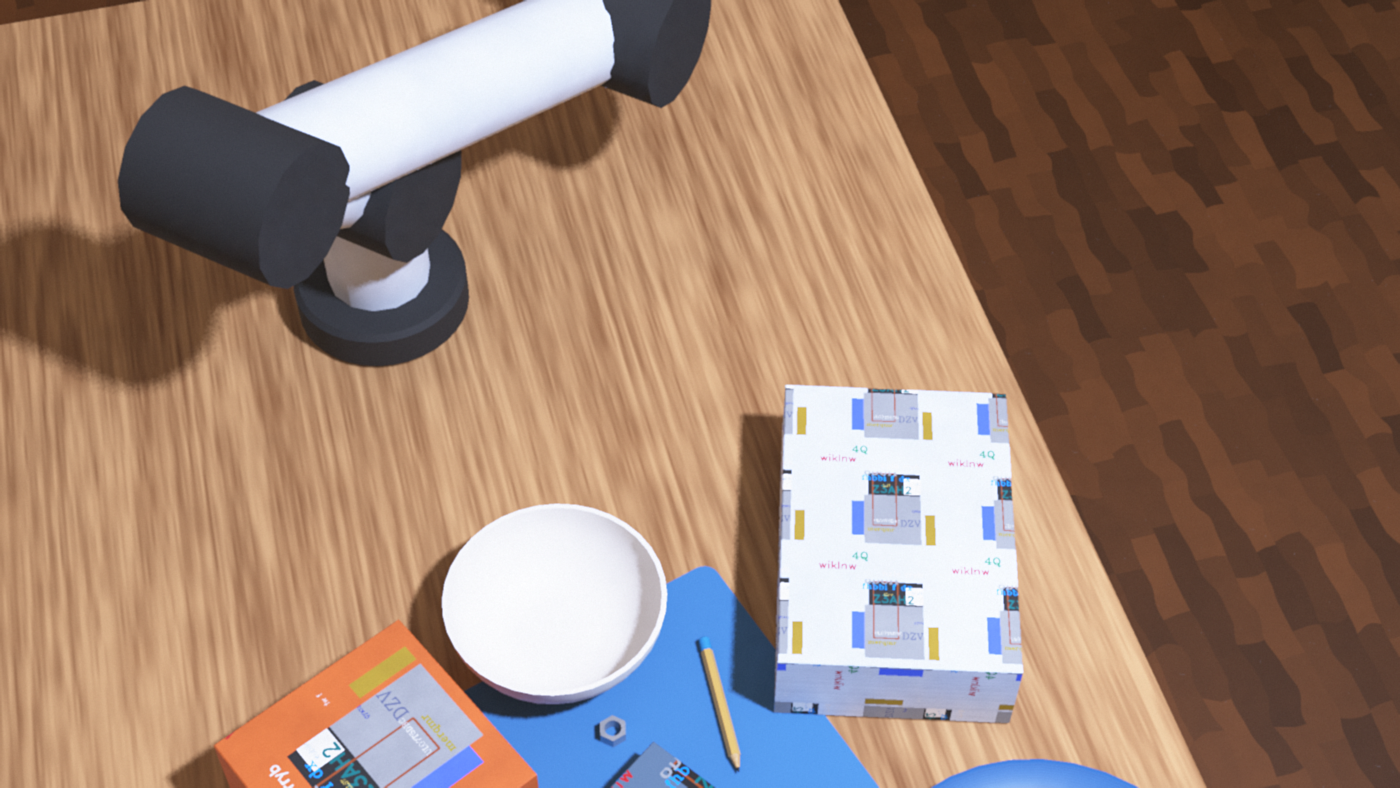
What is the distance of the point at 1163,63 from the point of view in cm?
271.6

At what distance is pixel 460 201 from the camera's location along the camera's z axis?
1539 millimetres

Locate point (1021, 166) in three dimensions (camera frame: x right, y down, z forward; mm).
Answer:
(423, -299, 2593)

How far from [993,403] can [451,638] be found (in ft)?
1.301

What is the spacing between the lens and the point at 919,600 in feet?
4.065

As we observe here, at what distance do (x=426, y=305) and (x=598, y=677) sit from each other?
0.323 metres

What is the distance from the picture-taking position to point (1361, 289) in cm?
246.5

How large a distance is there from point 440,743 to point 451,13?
0.734 metres

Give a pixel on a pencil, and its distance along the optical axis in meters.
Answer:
[720,701], 1.259 meters

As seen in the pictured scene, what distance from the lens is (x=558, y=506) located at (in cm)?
129.9

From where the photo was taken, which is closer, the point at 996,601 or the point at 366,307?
the point at 996,601

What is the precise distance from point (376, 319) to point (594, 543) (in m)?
0.249

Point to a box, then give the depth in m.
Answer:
[896,556], 1.259 m

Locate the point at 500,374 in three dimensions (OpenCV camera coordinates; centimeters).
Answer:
(-14.5, -1.4, 143.3)

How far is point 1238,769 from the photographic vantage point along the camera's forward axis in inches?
80.95

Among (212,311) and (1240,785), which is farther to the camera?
(1240,785)

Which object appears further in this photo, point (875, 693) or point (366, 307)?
point (366, 307)

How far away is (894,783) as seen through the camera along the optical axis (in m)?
1.234

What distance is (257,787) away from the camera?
3.774 ft
